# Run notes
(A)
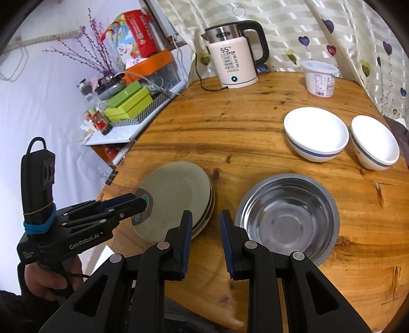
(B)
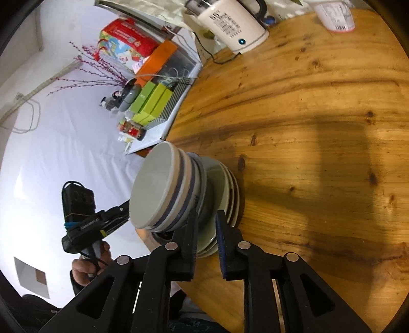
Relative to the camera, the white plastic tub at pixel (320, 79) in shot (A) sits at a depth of 27.2 centimetres.
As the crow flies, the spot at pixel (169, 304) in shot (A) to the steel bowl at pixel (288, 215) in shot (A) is 21.2 centimetres.
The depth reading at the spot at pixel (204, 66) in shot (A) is 65.7 centimetres.
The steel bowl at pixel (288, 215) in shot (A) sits 18.9 centimetres from the camera.
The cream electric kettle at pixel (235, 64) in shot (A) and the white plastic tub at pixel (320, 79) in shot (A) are 27.2 centimetres apart.
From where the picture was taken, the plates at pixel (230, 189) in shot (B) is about 18.3 centimetres away.
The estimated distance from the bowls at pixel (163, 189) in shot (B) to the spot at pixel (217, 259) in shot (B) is 11.9 centimetres.
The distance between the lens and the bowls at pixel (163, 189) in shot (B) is 14.7 centimetres.
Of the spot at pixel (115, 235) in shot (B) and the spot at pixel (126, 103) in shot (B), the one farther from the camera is the spot at pixel (115, 235) in shot (B).
